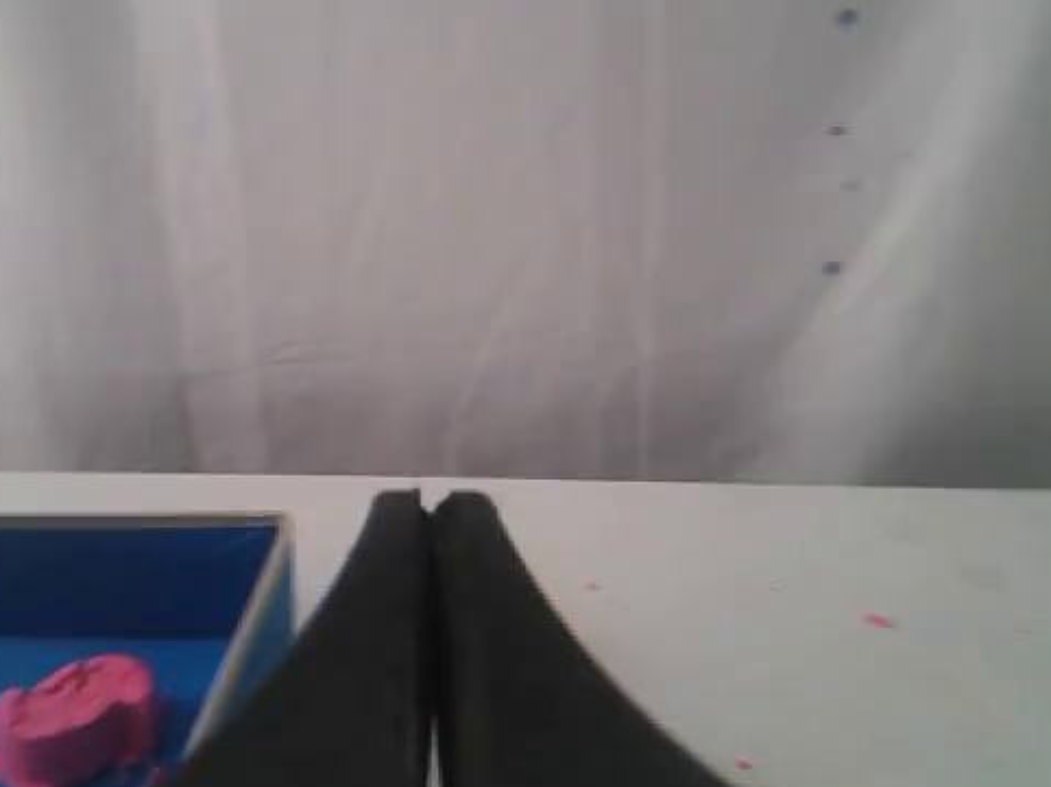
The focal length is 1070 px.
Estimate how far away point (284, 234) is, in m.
0.814
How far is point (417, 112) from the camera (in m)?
0.762
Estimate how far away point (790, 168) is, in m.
0.739
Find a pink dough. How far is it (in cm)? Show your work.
Pixel: (79, 724)
Edges: (52, 674), (88, 779)
Span in the image = √((88 - 52)² + (779 - 674)²) = 111 px
Actual span ≈ 5.8 cm
Distance = focal length · actual span / span in the image = 1070 · 5.8 / 111 = 55.9 cm
